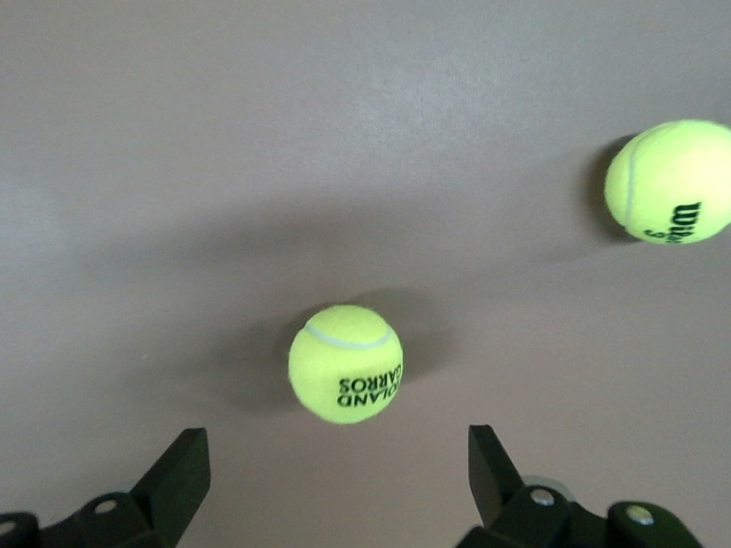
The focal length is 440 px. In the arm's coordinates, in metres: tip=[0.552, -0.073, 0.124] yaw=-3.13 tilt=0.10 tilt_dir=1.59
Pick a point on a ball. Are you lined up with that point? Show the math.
Ball: pixel (345, 363)
Spot straight below the gripper: (346, 355)
Offset right in the picture ≈ 0.000 m
Offset up in the picture ≈ -0.004 m
Picture right, in the arm's axes = (cos(yaw), sin(yaw)) = (cos(-3.13), sin(-3.13)) = (-1.000, -0.012)
Picture up, in the arm's axes = (-sin(yaw), cos(yaw)) = (0.012, -1.000)
Move = offset right × picture right + offset up × picture up = 0.000 × (-1.000, -0.012) + (-0.004) × (0.012, -1.000) = (0.000, 0.004) m
New position = tip + move = (0.552, -0.073) + (0.000, 0.004) = (0.552, -0.069) m
Distance to move = √(0.000² + 0.004²) = 0.004 m
Lined up (within 0.02 m)? 0.004 < 0.02, so yes
